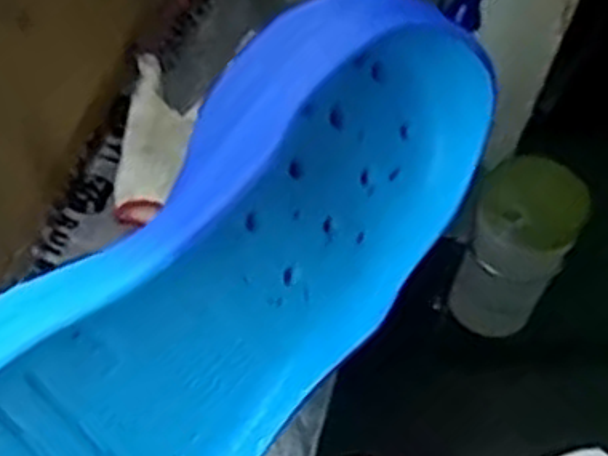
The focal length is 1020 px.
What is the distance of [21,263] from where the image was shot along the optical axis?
59.6 centimetres

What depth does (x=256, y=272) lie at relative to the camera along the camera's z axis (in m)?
0.294

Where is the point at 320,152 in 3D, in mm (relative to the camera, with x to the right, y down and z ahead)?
(5, -22, 304)

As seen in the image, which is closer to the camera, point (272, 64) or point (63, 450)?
point (63, 450)

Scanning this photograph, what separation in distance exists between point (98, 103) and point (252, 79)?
1.364ft

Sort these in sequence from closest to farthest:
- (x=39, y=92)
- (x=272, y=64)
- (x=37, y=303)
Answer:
(x=37, y=303) < (x=272, y=64) < (x=39, y=92)

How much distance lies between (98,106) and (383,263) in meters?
0.410

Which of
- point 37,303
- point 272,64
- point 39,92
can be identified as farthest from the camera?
point 39,92

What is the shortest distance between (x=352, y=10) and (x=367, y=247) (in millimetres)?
71

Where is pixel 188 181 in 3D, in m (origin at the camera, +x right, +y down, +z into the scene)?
(-0.031, -0.012, 0.272)

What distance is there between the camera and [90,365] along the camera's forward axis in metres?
0.262

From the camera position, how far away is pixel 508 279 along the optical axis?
2.571 ft

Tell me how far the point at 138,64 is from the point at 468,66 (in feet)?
1.446

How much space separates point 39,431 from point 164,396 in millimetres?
40

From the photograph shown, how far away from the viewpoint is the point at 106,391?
268mm

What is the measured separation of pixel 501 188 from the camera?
0.759 metres

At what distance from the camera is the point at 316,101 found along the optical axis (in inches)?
11.72

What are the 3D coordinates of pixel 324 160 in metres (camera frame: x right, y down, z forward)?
(0.006, -0.020, 0.306)

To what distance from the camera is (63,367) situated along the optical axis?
255 millimetres

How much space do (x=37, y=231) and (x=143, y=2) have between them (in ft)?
0.640

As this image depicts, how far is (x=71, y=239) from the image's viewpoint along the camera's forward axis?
2.065 feet

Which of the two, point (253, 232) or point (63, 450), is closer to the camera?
point (63, 450)

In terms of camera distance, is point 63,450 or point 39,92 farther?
point 39,92
